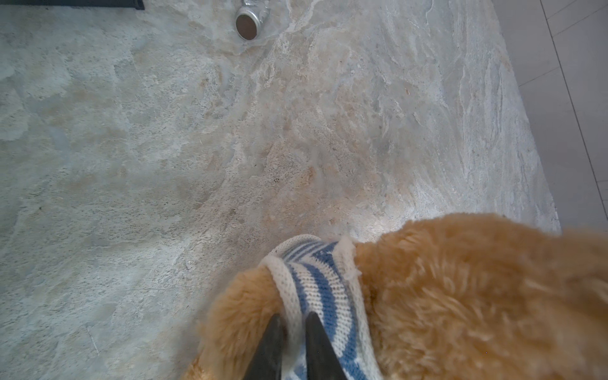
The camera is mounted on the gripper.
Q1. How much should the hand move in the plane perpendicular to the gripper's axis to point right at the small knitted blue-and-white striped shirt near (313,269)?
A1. right: 1.1 centimetres and up: 1.5 centimetres

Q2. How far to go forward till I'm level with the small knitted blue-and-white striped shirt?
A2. 1.6 centimetres

